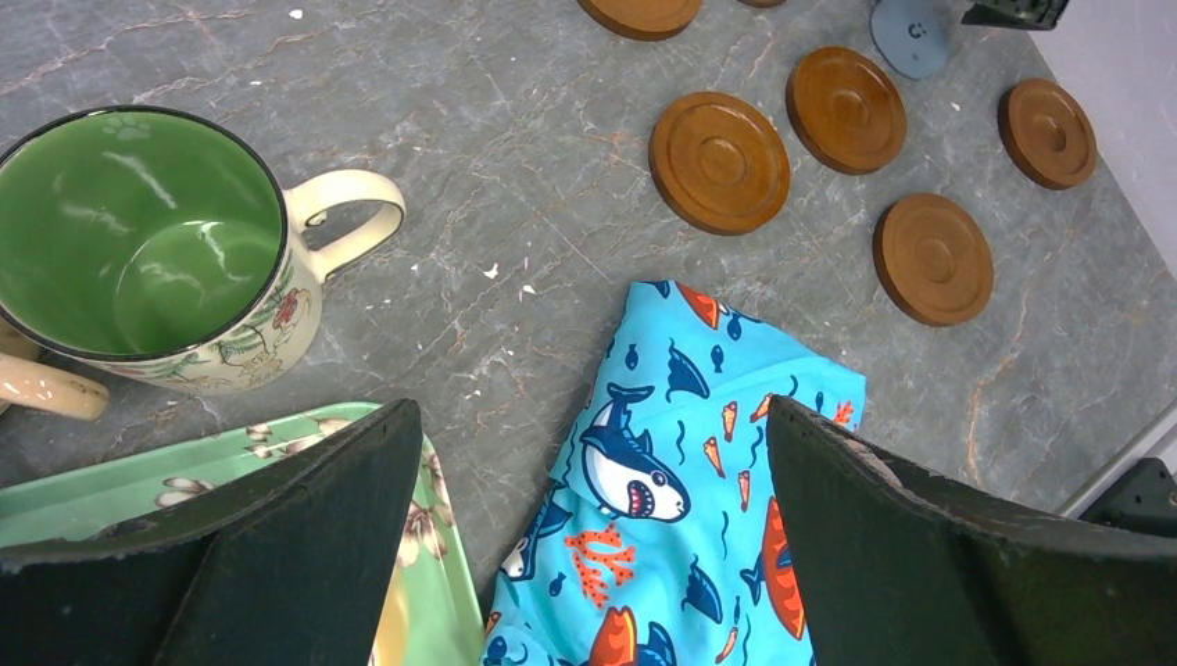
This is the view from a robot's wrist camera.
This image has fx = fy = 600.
Q: Which side of the photo is the green-lined mug on, left or right?
(A) left (B) right
A: (A)
Q: If the right half of the photo were blacked out, could you still see the green-lined mug?
(A) yes (B) no
A: (A)
